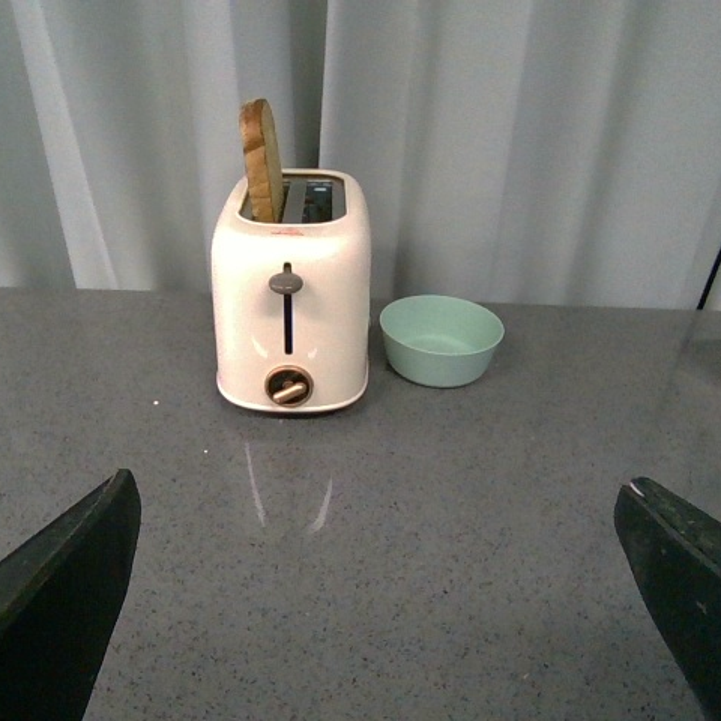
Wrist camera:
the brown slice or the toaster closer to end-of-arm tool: the toaster
